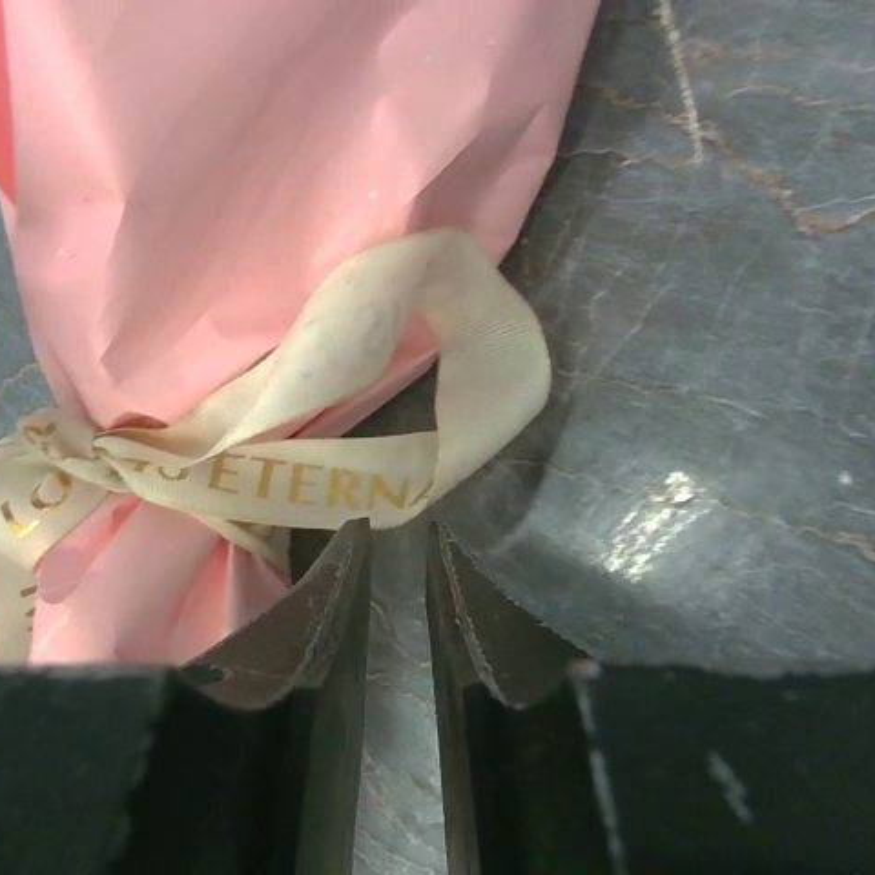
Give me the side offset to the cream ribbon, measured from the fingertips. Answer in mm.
Left: 37 mm.
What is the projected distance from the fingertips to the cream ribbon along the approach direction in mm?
Roughly 10 mm.
